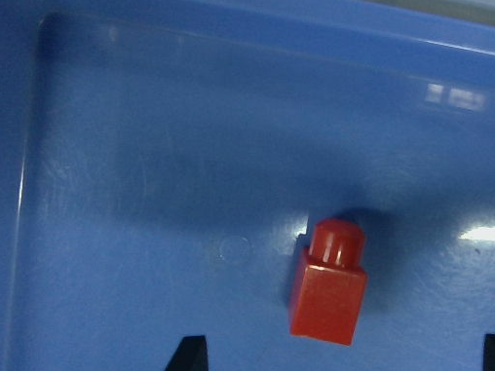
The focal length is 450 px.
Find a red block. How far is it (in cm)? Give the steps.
Pixel: (330, 279)
Edges: (318, 338), (344, 221)
Size in the image = √((344 − 318)² + (338 − 221)²) = 120 px
Physical size ≈ 5.8 cm
Distance from the camera = focal length × physical size ÷ size in the image = 450 × 5.8 ÷ 120 = 21.8 cm
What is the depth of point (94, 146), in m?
0.22
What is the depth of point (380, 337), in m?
0.25
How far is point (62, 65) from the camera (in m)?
0.22
